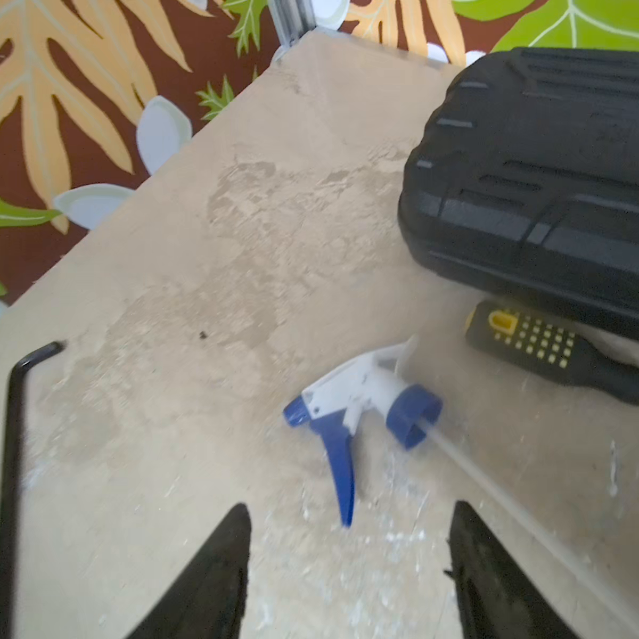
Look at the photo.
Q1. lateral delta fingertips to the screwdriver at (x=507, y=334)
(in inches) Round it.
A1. 3 inches to the right.

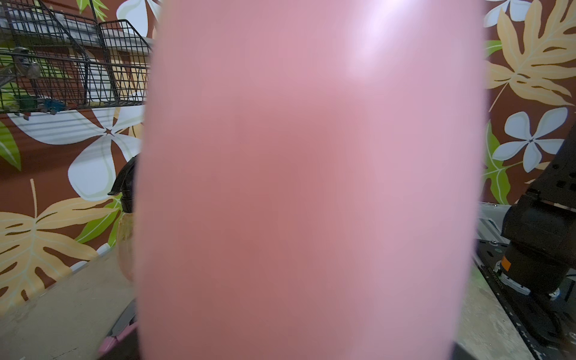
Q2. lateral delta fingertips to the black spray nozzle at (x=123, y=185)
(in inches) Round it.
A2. 10 inches to the left.

